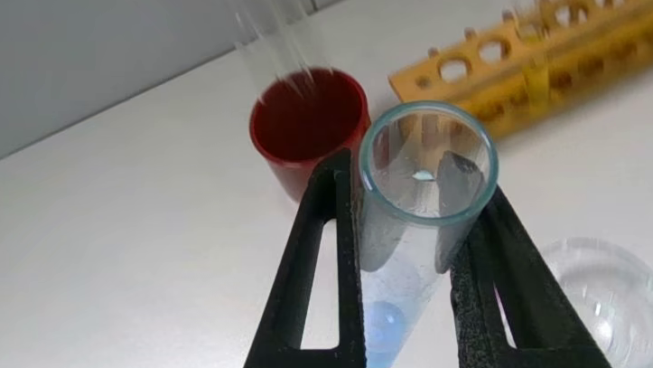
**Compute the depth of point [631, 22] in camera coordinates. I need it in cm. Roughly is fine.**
44 centimeters, roughly.

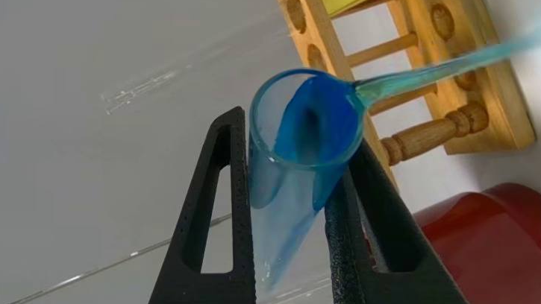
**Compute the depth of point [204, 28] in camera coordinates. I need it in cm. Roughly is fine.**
43 centimeters, roughly.

